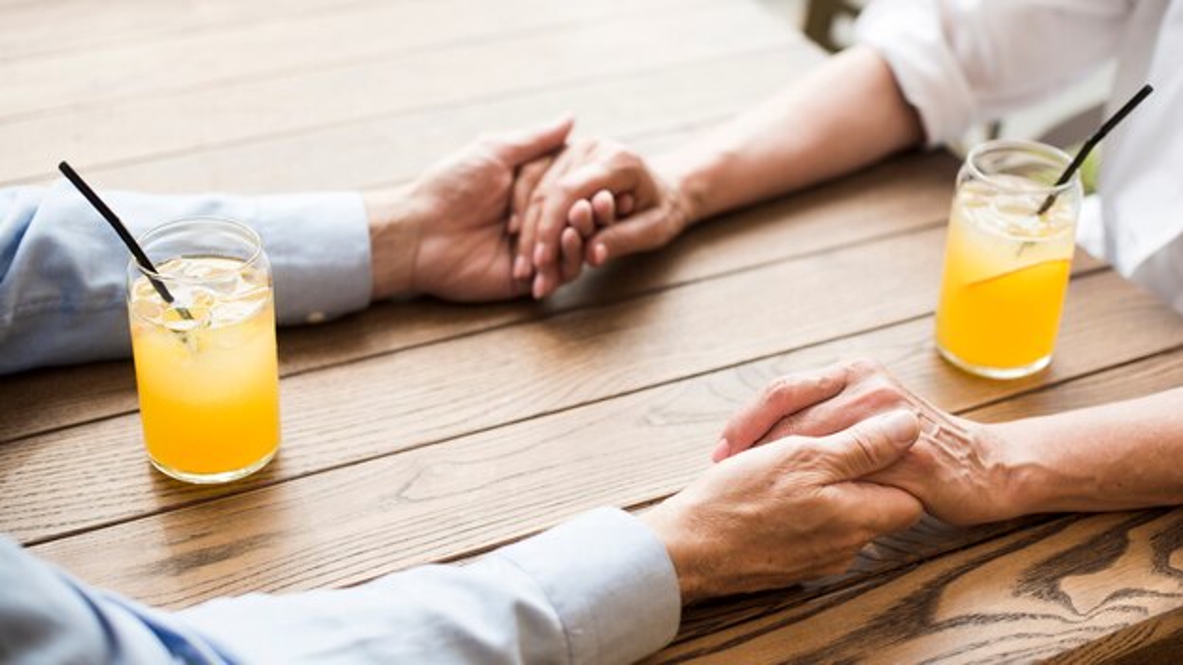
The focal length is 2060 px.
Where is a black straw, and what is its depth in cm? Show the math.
Pixel: (121, 235)
Edge pixels: (63, 163), (189, 318)
Size in the image = √((189 - 63)² + (318 - 163)²) = 200 px
True size ≈ 9.8 cm
Depth = focal length × true size / size in the image = 2060 × 9.8 / 200 = 100.9 cm
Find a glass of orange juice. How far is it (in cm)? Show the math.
Pixel: (206, 350)
Edge pixels: (197, 220), (214, 482)
Size in the image = √((214 - 197)² + (482 - 220)²) = 263 px
True size ≈ 13.3 cm
Depth = focal length × true size / size in the image = 2060 × 13.3 / 263 = 104.2 cm
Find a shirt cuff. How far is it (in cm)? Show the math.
Pixel: (316, 254)
Edge pixels: (299, 195), (333, 318)
Size in the image = √((333 - 299)² + (318 - 195)²) = 128 px
True size ≈ 7.3 cm
Depth = focal length × true size / size in the image = 2060 × 7.3 / 128 = 117.5 cm
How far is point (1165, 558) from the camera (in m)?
1.057
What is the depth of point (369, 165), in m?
1.325
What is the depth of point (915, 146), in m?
1.386
